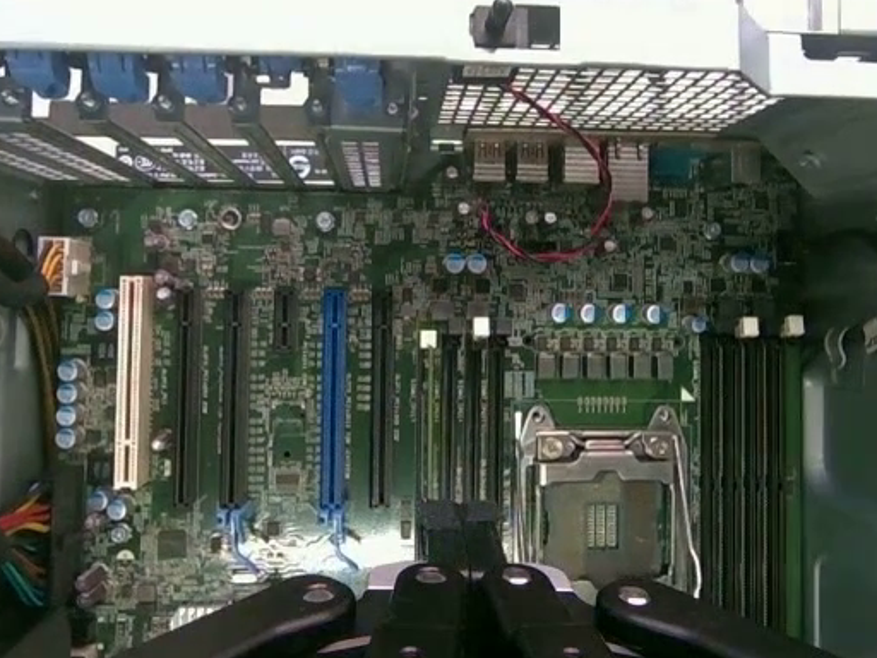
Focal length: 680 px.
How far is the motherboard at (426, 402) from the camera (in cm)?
28.9
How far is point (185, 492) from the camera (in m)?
0.275
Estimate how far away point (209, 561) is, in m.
0.283
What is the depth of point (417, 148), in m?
0.282
